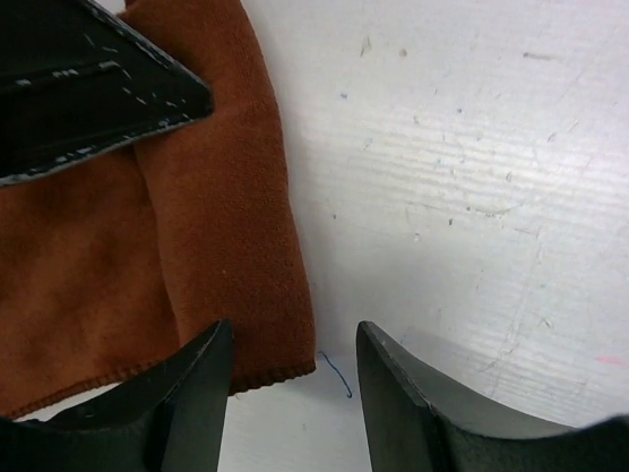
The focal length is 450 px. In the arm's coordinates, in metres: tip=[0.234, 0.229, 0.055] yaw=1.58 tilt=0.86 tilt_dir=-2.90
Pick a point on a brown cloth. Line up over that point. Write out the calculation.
Brown cloth: at (70, 277)
Going straight down, the gripper lands at: (307, 323)
Offset right in the image ~ -0.108 m
Offset up in the image ~ 0.016 m
Image right, in the arm's axes = (cos(yaw), sin(yaw)) = (cos(1.58), sin(1.58)) = (-0.009, 1.000)
Image up, in the arm's axes = (-sin(yaw), cos(yaw)) = (-1.000, -0.009)
Move = offset right * image right + offset up * image up = -0.108 * (-0.009, 1.000) + 0.016 * (-1.000, -0.009) = (-0.015, -0.108) m
Goal = tip + move = (0.234, 0.229) + (-0.015, -0.108) = (0.219, 0.121) m
Length of the move = sqrt((-0.015)**2 + (-0.108)**2) = 0.109 m
Already lined up (within 0.02 m)? 0.109 >= 0.02, so no
